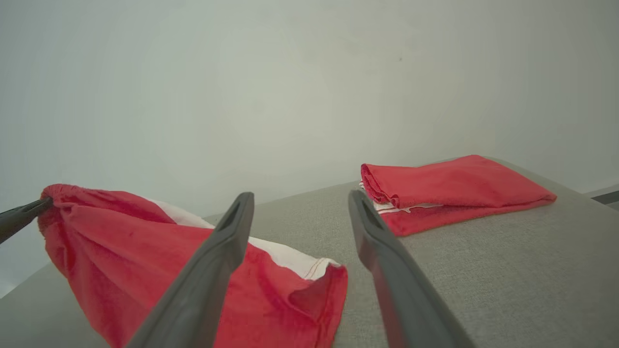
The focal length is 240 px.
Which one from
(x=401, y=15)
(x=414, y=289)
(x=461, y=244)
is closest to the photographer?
(x=414, y=289)

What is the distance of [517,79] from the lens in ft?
1.74

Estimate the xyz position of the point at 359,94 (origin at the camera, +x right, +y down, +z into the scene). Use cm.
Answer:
(11.8, -23.1, 55.9)

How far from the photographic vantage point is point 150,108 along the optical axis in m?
0.59

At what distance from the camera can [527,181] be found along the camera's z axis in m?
0.30

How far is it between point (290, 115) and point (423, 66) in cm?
32.6

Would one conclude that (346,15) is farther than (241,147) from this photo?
No

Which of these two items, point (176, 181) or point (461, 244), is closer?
point (461, 244)

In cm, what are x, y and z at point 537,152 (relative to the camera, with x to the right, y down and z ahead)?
(59.6, -10.3, 59.3)

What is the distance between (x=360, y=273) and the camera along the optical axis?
0.25 m

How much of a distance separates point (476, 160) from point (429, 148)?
22.9 cm

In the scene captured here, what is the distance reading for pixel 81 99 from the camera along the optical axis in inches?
22.93

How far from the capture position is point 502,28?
1.620 feet

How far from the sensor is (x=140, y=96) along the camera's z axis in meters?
0.57

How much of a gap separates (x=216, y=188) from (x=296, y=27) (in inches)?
17.67

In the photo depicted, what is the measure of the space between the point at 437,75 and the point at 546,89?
0.27 meters

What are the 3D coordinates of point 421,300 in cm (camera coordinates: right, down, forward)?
(2.9, 2.8, 6.0)

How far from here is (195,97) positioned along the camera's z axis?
573 millimetres

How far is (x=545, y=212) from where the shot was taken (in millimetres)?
269

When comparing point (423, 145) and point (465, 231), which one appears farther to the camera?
point (423, 145)

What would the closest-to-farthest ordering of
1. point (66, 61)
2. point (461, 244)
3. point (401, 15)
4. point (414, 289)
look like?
point (414, 289)
point (461, 244)
point (401, 15)
point (66, 61)

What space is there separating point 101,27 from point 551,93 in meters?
1.07

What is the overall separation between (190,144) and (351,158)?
424 mm
